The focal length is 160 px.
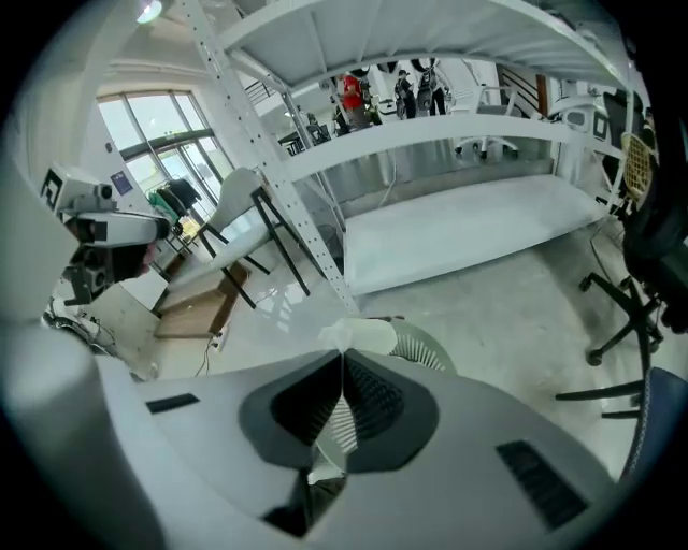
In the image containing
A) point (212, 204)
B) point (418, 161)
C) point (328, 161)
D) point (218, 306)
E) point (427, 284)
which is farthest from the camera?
point (212, 204)

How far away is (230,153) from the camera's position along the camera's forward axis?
4.220 meters

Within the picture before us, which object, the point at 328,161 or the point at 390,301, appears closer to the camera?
the point at 328,161

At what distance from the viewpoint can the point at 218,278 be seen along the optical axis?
1214mm

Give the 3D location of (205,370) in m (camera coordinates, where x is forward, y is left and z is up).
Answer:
(0.836, 0.978, -0.701)

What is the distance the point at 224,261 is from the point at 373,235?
795 millimetres

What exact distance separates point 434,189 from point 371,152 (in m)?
0.867

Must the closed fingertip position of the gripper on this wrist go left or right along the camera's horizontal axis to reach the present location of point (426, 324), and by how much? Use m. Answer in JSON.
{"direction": "right", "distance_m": 0.355}

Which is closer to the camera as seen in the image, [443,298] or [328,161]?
[328,161]

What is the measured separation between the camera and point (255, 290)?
1246 millimetres

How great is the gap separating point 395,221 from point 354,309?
0.526 metres

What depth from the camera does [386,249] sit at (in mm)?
736

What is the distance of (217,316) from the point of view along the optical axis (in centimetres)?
104.6

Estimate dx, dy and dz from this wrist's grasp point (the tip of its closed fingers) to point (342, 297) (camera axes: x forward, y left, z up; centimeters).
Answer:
(58.6, 0.0, -5.8)

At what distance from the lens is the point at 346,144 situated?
0.306 metres

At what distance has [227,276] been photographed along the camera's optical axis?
37.42 inches

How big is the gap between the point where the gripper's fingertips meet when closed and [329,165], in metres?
0.375

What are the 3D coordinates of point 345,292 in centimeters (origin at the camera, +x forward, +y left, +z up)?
(67.4, -0.7, -8.9)

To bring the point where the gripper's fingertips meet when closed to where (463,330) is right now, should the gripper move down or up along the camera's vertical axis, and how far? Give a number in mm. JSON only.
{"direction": "down", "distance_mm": 186}

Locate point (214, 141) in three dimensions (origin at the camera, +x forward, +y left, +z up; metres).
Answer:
(3.715, 4.392, 4.421)

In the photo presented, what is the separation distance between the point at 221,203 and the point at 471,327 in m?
1.544

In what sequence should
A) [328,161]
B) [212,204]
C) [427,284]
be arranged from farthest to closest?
[212,204] > [427,284] > [328,161]

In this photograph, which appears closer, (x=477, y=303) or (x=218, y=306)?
(x=477, y=303)

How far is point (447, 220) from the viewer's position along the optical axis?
72.0 cm

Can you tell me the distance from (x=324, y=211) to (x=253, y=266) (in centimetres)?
91.3

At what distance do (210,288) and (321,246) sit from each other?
1.291 metres

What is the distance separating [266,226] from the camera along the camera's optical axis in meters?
0.824
